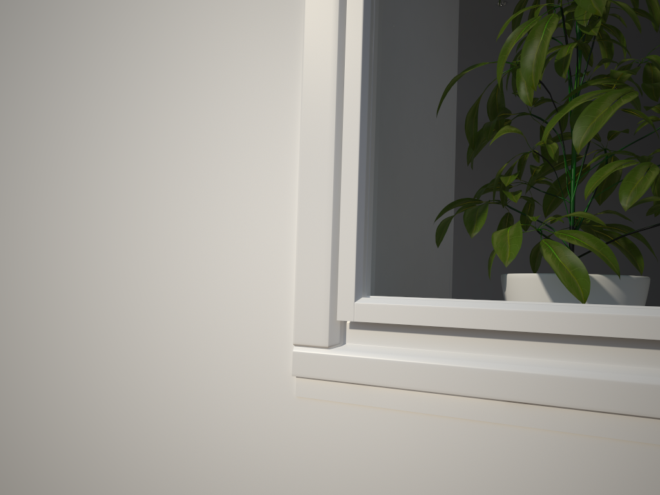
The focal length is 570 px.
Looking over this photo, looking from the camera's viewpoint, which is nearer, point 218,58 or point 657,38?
point 218,58

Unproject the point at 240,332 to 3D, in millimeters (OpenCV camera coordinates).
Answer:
(-98, 68, 622)

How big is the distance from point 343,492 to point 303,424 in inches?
3.0

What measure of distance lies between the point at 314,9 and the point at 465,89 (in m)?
4.39

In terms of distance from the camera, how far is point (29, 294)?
78 cm

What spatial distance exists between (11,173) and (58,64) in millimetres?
169

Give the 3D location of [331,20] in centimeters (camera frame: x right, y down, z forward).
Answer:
(0, -25, 58)

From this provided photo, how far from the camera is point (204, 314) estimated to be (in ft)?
2.12

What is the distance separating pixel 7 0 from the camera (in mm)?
835

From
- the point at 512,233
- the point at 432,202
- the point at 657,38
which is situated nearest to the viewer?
the point at 512,233

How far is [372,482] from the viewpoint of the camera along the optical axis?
0.55 meters

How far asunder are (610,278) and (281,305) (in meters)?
0.33

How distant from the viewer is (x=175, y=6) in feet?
2.25

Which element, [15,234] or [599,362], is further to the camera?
[15,234]

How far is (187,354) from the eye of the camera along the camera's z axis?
654 mm

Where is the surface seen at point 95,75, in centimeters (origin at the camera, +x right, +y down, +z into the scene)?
(-31, -25, 74)

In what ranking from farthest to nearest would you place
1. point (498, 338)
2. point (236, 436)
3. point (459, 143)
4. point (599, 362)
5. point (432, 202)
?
1. point (459, 143)
2. point (432, 202)
3. point (236, 436)
4. point (498, 338)
5. point (599, 362)

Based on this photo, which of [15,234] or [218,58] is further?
[15,234]

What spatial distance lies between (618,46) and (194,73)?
3.92 m

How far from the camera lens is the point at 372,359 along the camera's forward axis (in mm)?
543

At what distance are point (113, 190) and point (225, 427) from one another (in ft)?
1.08

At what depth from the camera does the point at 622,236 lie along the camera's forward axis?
1.96 ft

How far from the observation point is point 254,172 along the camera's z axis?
0.62 metres
